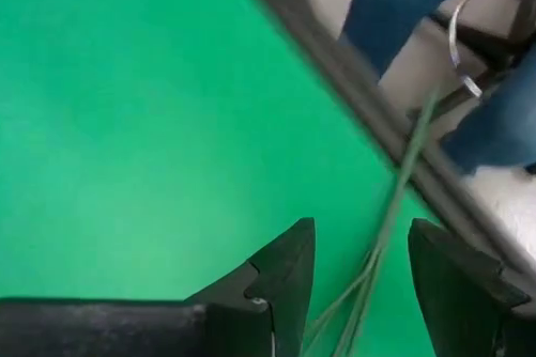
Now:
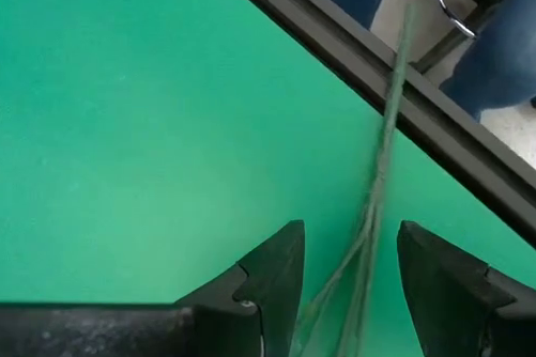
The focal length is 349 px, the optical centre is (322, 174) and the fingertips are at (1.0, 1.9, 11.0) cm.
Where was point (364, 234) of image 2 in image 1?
[365, 273]
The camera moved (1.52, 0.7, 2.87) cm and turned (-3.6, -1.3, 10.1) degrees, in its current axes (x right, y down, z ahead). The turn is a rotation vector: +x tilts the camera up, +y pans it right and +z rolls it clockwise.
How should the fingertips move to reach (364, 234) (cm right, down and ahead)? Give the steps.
Same point in image 1: (365, 273)
Lens distortion: small
Without the rotation = (365, 273) rotated by (3.6, 1.3, -10.1) degrees = (387, 241)
Shift in x = 387 - 364 = 23 px
Pixels from centre = 387 - 322 = 65 px
Depth = (focal length * move right - pixels from centre * move ahead) / shift = (349 * 1.52 - 65 * 2.87) / 23 = (530.48 - 186.55) / 23 = 343.93 / 23 = 15.0 cm
Right of the camera = (x - centre x) * depth / focal length = (364 - 322) * 15.0 / 349 = 1.8 cm
Down from the camera = (y - centre y) * depth / focal length = (234 - 174) * 15.0 / 349 = 2.6 cm
Offset = (right, down, depth) - fingertips = (1.8, 2.6, 15.0) - (1.0, 1.9, 11.0) = (0.8, 0.7, 4.0) cm
Would the fingertips close on that exact spot? no
